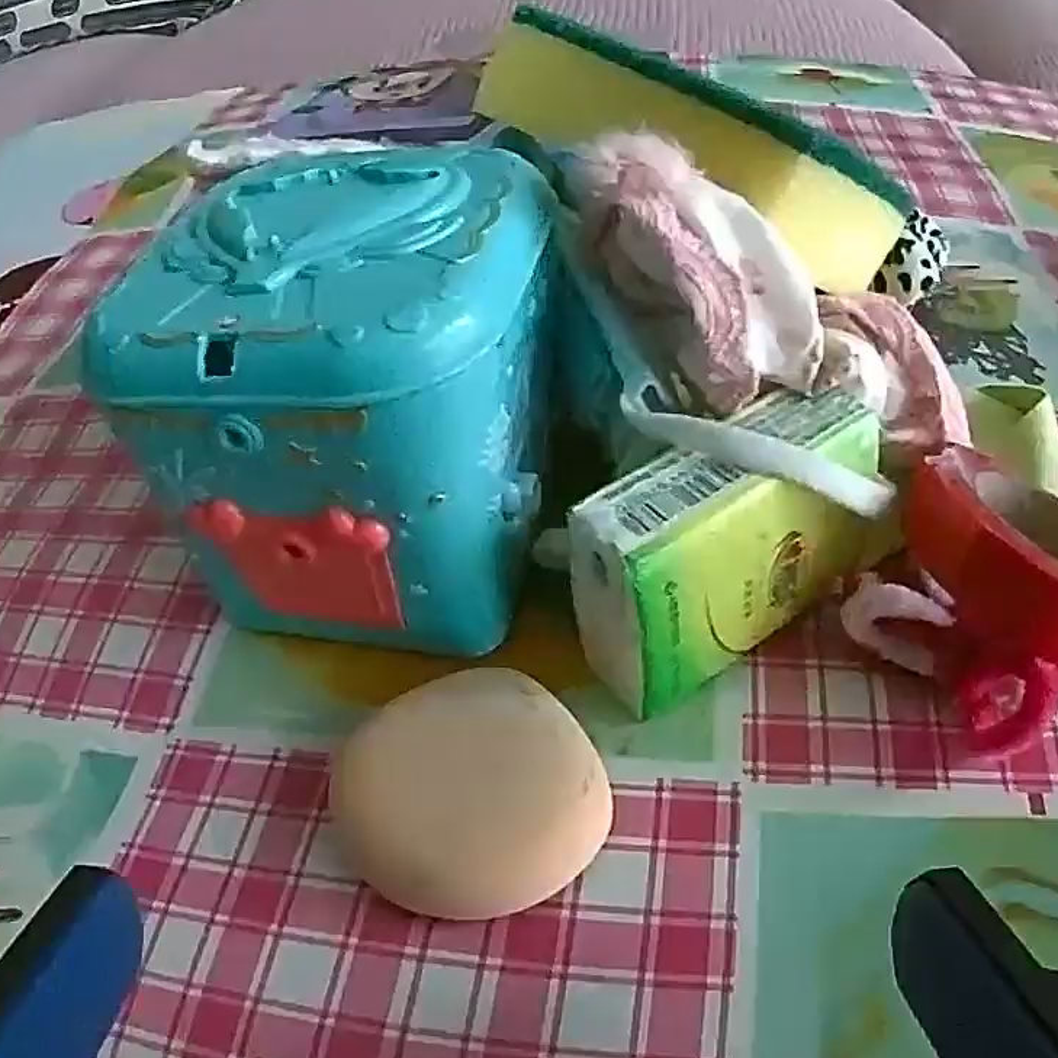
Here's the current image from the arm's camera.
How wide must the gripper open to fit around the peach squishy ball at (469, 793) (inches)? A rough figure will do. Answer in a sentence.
Edge to edge, the peach squishy ball at (469, 793) spans 2 in.

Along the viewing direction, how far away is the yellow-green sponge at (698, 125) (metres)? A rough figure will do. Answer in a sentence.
Looking through the camera, the yellow-green sponge at (698, 125) is about 0.16 m away.

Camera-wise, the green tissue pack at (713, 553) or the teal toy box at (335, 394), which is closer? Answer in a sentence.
For the green tissue pack at (713, 553) versus the teal toy box at (335, 394), closer to the camera is the teal toy box.

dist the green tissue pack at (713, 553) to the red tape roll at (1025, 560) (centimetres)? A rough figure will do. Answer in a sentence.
The straight-line distance between the green tissue pack at (713, 553) and the red tape roll at (1025, 560) is 6 cm.

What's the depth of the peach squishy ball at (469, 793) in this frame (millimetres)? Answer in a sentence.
The depth of the peach squishy ball at (469, 793) is 152 mm.

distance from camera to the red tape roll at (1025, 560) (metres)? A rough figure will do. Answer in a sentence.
The estimated depth of the red tape roll at (1025, 560) from the camera is 0.14 m.

